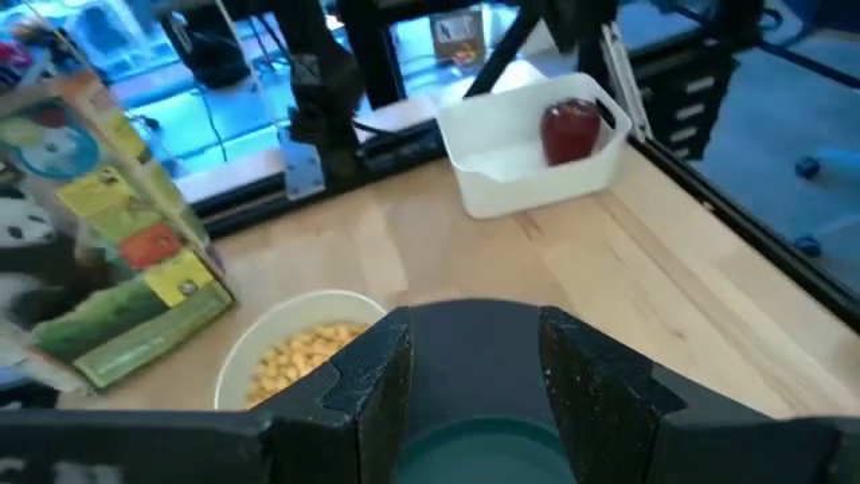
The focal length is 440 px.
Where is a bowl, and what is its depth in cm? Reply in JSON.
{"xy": [324, 307], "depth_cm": 39.5}
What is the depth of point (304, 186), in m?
0.582
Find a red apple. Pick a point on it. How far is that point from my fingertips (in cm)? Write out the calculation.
Where the fingertips would meet: at (474, 322), depth ≈ 11.0 cm
Red apple: at (571, 116), depth ≈ 48.4 cm
Ahead = object depth - fingertip depth = 48.4 - 11.0 = 37.4 cm
Right of the fingertips ≈ 14.3 cm
Down from the fingertips ≈ -16.4 cm
Straight-line distance = √(ahead² + right² + down²) = √(37.4² + 14.3² + (-16.4)²) = 43.3 cm
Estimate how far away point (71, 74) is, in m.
0.320
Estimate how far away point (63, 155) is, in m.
0.329
